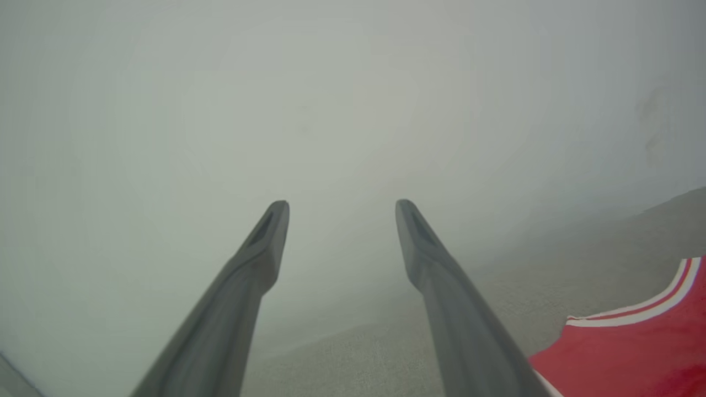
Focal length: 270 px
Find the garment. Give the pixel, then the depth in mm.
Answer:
column 634, row 353, 222 mm
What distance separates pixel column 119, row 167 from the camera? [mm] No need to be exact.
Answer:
409 mm
